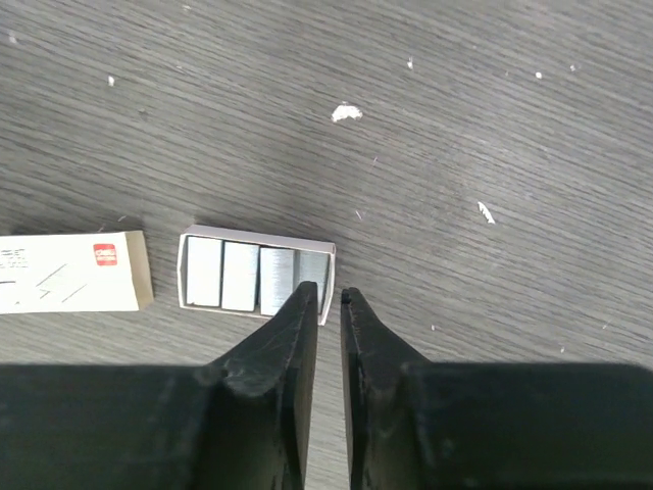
Which is the more faraway one, the spot at pixel (639, 389) or the spot at pixel (84, 38)? -> The spot at pixel (84, 38) sits farther back.
